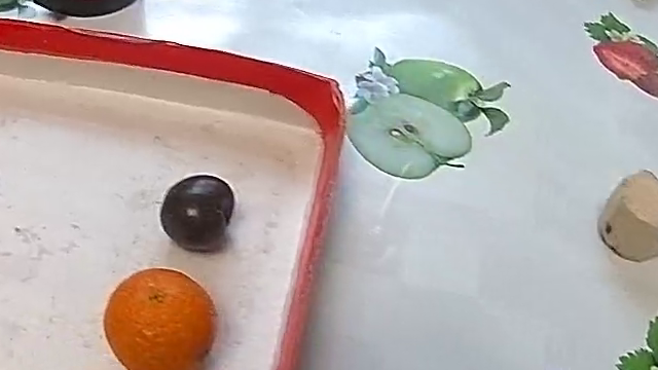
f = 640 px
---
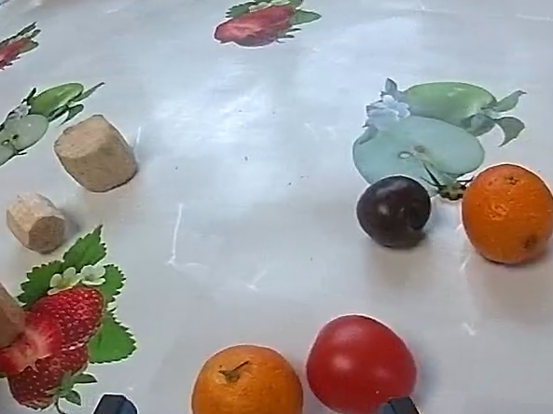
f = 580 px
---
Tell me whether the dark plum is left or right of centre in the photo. Right
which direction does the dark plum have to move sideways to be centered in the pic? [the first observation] Right
